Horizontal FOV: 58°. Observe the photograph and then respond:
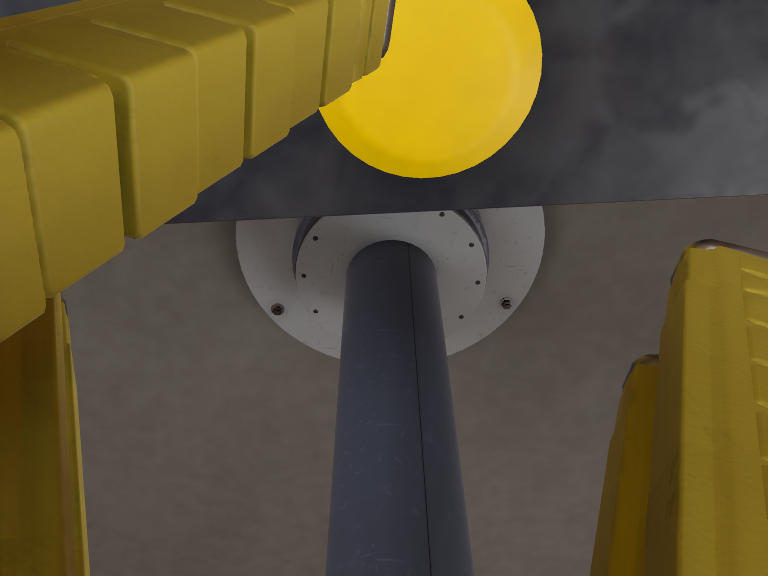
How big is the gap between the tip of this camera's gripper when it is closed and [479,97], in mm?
168

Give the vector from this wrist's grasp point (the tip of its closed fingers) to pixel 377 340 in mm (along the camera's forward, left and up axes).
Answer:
(755, 5, -68)

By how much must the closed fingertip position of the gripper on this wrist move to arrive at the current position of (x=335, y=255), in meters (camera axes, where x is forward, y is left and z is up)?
(0.975, 0.074, 0.052)

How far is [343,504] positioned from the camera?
717 millimetres

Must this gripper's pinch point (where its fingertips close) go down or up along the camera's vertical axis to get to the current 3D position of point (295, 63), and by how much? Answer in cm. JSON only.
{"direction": "up", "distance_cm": 2.8}

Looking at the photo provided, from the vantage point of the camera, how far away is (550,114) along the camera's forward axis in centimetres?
35.8

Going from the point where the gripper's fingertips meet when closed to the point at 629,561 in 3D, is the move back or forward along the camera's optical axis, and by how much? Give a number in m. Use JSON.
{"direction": "back", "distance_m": 0.037}

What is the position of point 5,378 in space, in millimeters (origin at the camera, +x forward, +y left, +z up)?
(81, 44, -11)

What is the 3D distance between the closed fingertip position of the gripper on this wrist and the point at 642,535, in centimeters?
7.0

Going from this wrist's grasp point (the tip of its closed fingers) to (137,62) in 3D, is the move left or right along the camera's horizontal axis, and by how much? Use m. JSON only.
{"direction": "left", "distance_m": 0.017}

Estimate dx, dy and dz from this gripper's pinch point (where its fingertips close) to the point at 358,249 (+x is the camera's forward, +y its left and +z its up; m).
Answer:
(0.969, 0.037, 0.061)

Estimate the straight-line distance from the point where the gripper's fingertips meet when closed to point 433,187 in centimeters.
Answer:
24.3

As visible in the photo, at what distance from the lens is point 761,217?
1.247 m

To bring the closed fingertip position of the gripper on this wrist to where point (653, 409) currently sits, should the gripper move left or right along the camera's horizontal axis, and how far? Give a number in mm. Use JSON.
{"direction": "right", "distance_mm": 58}

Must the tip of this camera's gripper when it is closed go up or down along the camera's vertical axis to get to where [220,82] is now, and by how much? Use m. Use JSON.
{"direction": "up", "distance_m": 0.021}

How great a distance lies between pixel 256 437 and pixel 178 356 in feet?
0.888

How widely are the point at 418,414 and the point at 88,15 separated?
2.444 feet

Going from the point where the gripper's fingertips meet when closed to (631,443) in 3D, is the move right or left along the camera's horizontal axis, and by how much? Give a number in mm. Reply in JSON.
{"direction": "right", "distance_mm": 51}

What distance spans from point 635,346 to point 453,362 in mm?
369

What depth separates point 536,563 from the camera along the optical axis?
1.824 m
